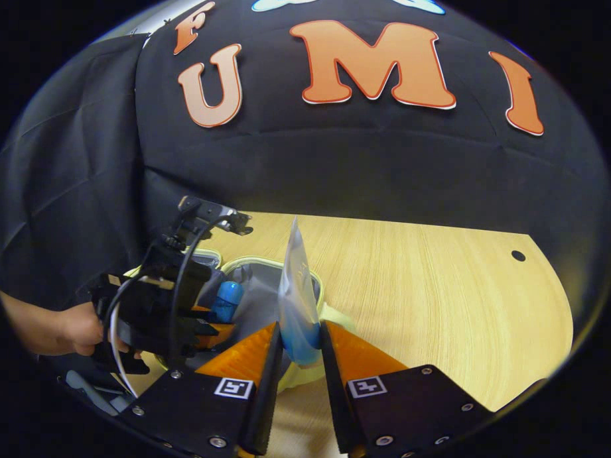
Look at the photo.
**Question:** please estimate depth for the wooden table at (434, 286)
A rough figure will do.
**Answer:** 360 millimetres

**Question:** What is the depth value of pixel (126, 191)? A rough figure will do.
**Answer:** 652 millimetres

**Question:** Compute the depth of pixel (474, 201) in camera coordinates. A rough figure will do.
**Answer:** 432 millimetres

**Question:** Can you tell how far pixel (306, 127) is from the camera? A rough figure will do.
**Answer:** 468 millimetres

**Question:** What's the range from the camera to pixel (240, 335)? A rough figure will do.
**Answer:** 304 millimetres

